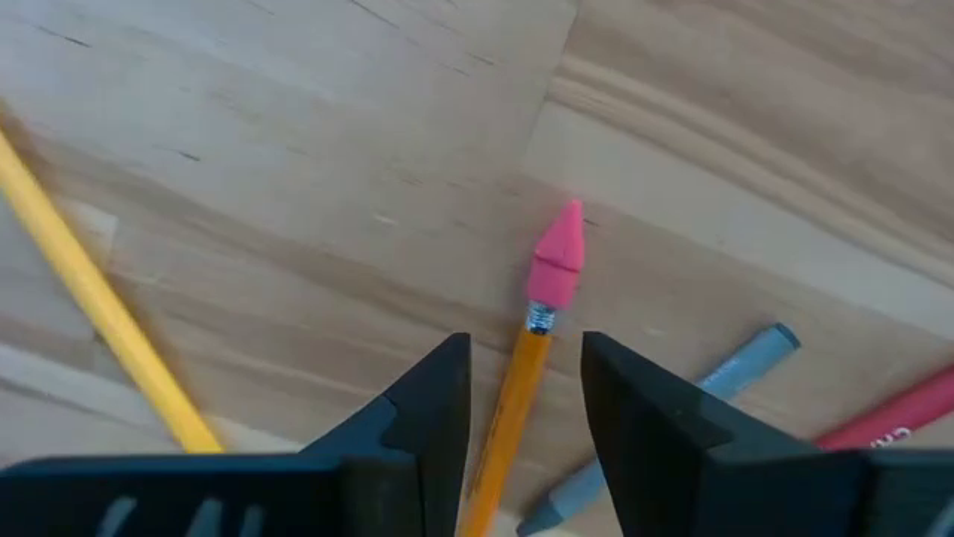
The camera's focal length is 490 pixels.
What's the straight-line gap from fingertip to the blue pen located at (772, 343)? 65 mm
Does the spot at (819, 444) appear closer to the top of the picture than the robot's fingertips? no
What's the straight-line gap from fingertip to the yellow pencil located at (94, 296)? 108 mm
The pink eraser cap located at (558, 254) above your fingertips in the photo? yes
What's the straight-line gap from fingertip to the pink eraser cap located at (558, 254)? 25 mm
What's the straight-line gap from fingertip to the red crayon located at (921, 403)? 106 mm
